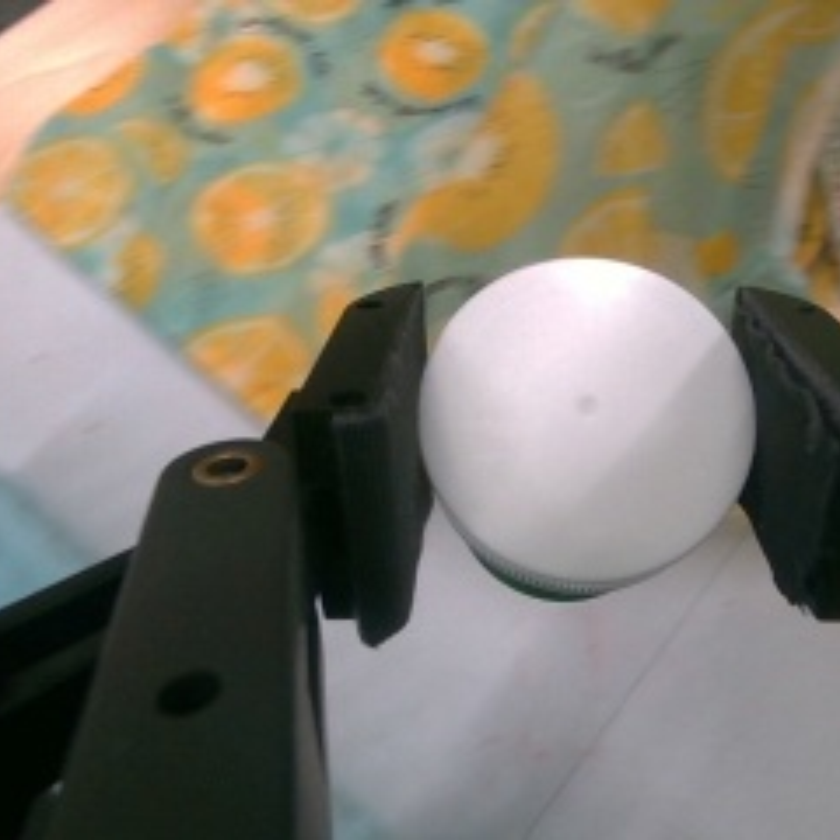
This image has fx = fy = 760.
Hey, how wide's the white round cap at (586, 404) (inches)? 1.5 inches
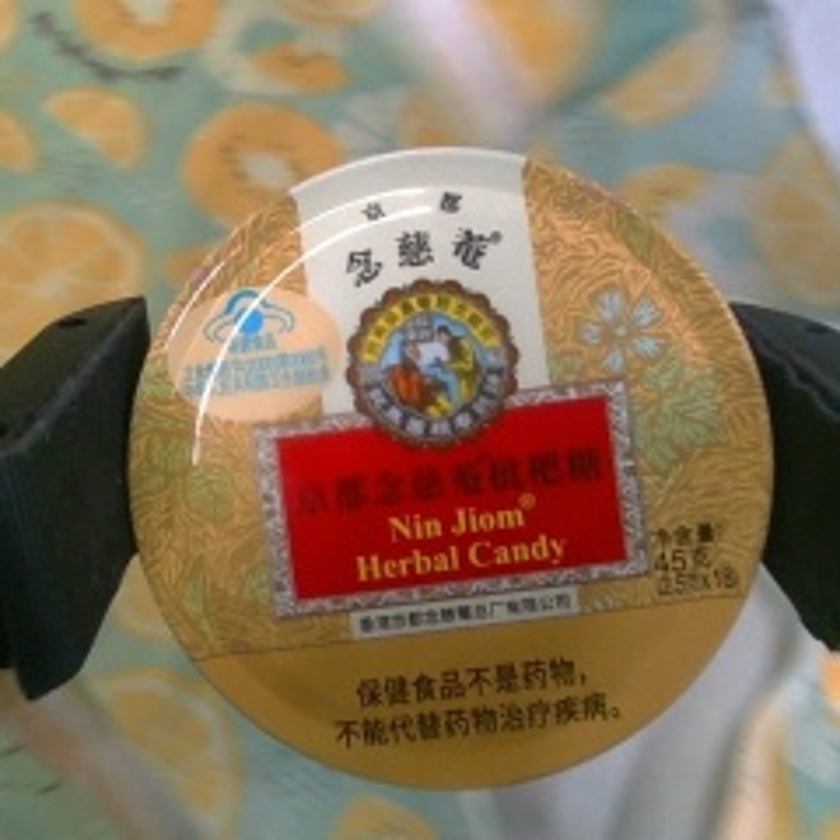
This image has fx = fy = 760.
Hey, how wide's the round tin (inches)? 2.5 inches
